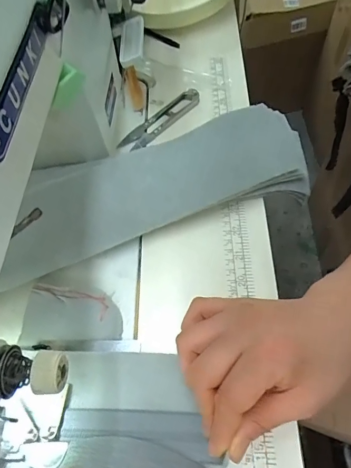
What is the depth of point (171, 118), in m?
0.41
